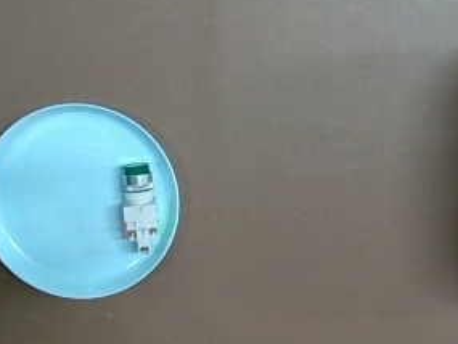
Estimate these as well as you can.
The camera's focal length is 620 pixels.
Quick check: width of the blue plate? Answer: 185mm
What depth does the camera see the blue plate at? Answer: 582mm
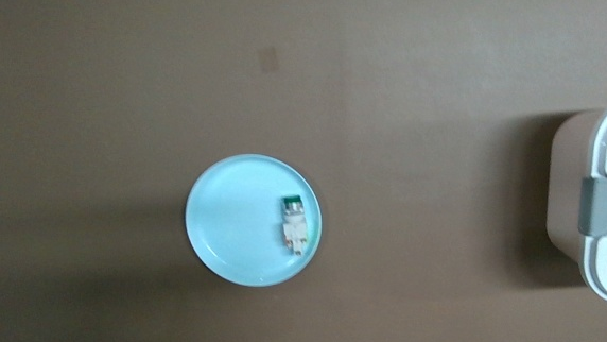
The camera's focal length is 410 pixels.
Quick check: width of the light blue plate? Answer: 185mm
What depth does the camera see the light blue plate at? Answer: 569mm
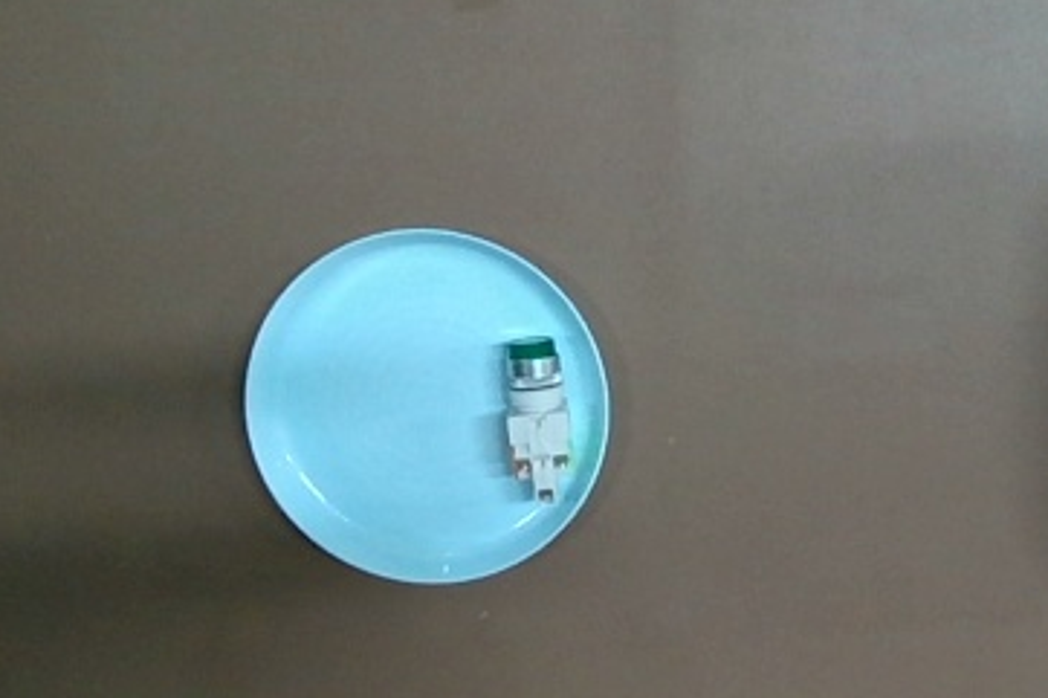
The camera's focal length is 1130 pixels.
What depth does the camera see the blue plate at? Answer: 578mm
